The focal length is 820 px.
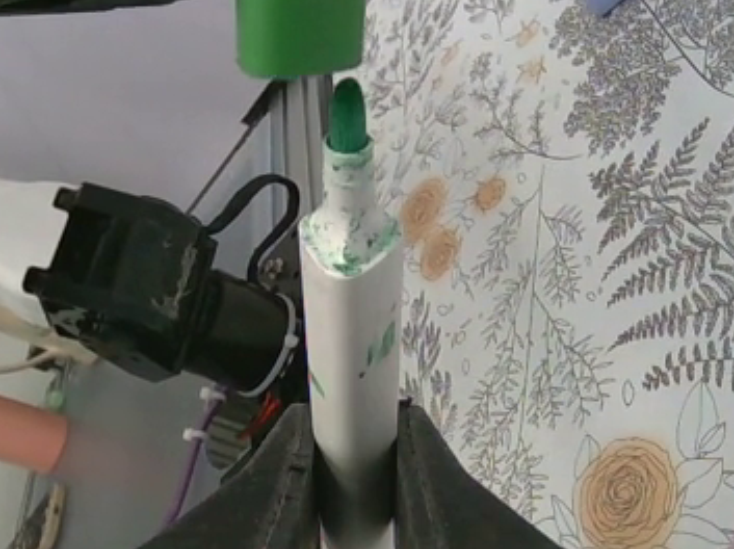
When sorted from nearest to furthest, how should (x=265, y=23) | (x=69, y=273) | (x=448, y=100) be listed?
1. (x=265, y=23)
2. (x=69, y=273)
3. (x=448, y=100)

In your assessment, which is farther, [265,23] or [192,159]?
[192,159]

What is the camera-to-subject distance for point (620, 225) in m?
0.313

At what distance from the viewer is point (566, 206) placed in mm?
343

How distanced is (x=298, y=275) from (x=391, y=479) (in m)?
0.405

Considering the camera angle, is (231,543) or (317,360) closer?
(231,543)

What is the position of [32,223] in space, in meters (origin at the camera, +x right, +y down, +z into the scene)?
(-0.166, -0.025, 0.406)

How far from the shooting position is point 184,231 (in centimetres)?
42.8

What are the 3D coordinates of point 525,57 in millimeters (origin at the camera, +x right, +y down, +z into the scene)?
(80, -110, 419)

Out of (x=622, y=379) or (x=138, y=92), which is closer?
(x=622, y=379)

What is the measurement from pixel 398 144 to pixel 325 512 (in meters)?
0.385

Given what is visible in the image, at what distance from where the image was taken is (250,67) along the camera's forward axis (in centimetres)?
7.9

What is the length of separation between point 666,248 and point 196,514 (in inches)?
9.36

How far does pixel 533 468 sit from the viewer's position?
297mm

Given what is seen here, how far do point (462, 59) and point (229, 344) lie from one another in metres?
0.208

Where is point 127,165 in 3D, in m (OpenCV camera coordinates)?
(-0.222, -0.101, 0.764)

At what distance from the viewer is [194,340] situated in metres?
0.441

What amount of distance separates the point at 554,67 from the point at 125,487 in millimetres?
464

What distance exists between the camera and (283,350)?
467 millimetres

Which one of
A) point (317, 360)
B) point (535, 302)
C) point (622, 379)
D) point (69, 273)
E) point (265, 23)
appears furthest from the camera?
point (69, 273)

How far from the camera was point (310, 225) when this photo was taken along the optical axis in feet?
0.314

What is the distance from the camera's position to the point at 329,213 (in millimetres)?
93

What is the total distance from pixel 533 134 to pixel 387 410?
11.61 inches
